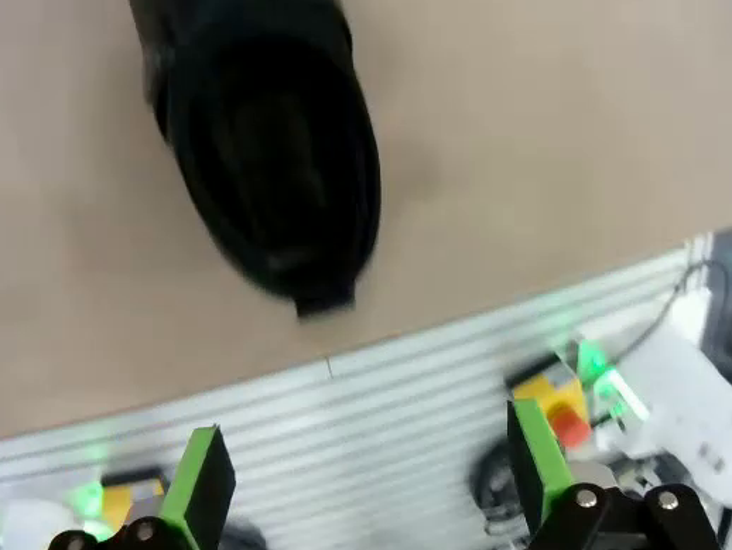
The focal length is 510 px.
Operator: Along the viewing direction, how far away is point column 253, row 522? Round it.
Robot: 0.60 m
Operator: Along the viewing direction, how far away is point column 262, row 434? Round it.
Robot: 0.53 m
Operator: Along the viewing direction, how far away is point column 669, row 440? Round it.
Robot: 0.52 m
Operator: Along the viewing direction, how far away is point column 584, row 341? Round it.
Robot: 0.59 m
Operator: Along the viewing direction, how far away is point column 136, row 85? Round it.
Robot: 0.23 m
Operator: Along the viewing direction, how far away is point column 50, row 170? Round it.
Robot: 0.23 m
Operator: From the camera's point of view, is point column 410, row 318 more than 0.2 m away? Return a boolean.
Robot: True
